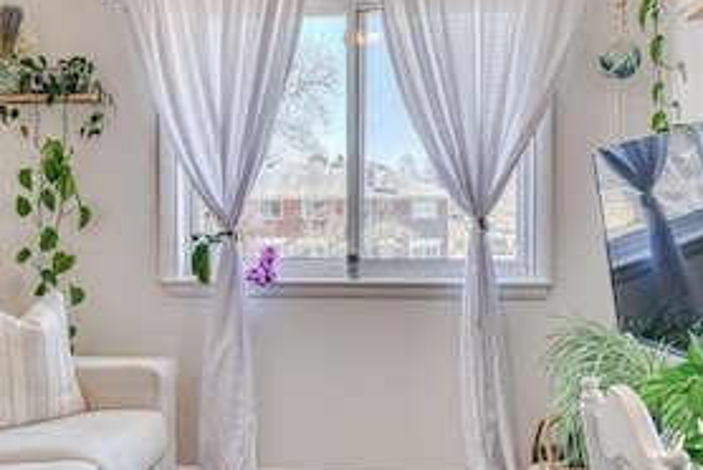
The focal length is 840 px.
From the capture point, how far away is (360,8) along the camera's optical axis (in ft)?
12.1

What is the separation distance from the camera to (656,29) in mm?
3480

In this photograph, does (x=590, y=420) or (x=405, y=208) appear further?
(x=405, y=208)

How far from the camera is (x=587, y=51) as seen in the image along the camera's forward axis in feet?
11.8

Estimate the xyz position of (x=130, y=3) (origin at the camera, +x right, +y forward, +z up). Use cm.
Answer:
(-96, 361, 99)

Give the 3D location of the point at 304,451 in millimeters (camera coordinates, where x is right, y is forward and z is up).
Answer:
(-210, 3658, -958)

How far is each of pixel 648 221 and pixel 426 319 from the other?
128cm

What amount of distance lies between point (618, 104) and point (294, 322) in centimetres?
164

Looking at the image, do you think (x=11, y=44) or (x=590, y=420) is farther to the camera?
(x=11, y=44)

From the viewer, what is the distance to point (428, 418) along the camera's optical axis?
3.62m

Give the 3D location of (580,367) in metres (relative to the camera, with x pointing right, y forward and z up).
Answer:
(0.77, 2.87, -0.45)

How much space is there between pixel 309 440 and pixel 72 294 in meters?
1.24

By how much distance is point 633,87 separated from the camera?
357cm

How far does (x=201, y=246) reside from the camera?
3.55 m

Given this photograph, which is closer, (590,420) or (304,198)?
(590,420)

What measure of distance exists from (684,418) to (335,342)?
2.11 meters

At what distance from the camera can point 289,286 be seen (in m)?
3.62

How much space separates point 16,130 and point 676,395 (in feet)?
10.1

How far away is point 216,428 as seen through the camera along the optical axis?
3511mm

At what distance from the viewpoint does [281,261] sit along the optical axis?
147 inches

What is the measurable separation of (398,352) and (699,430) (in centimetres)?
204
